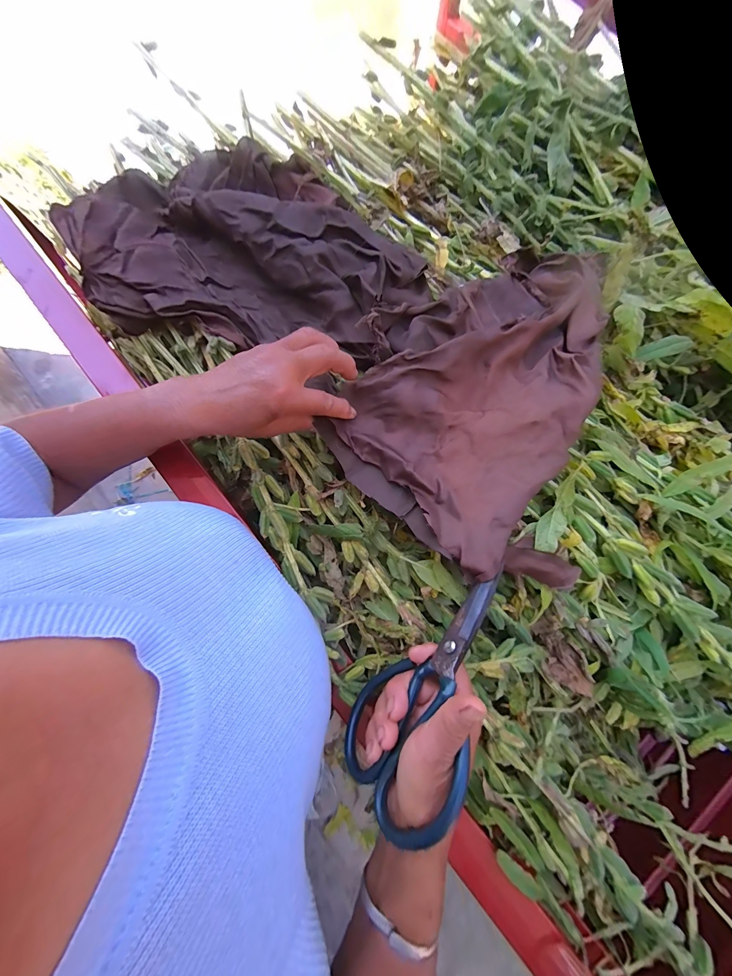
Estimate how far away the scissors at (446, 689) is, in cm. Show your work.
Edges: (471, 588), (434, 846)
True size across the view ≈ 19.8 cm
Size in the image = √((471 - 434)² + (846 - 588)²) = 261 px
Focal length ≈ 320 px
Distance = focal length × true size / size in the image = 320 × 19.8 / 261 = 24.3 cm
